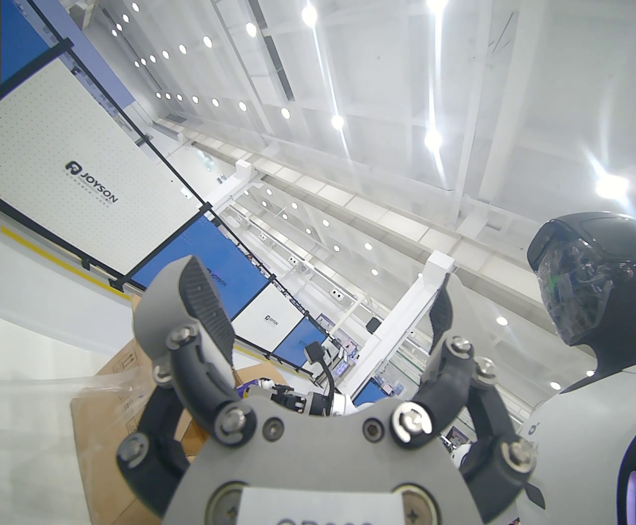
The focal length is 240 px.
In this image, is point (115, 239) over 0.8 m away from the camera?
yes
